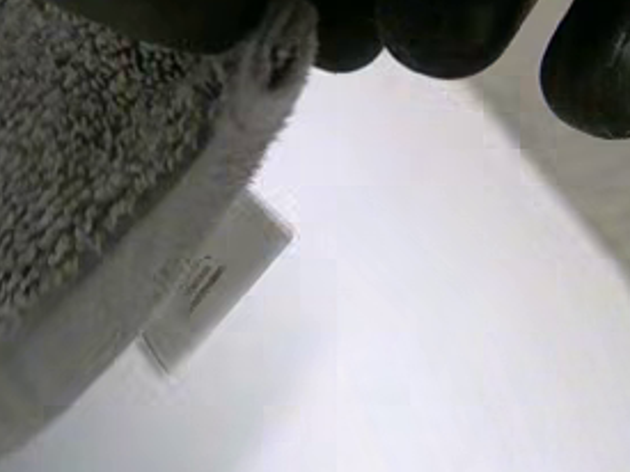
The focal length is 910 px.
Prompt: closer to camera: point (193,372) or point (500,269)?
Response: Point (193,372).

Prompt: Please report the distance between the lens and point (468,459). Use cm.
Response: 45.4 centimeters.

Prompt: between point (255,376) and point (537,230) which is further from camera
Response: Point (537,230).

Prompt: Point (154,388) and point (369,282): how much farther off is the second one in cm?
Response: 13.7 centimeters.

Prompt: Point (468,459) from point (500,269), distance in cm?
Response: 17.0 centimeters.

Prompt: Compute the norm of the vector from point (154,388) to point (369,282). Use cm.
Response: 16.5 centimeters.

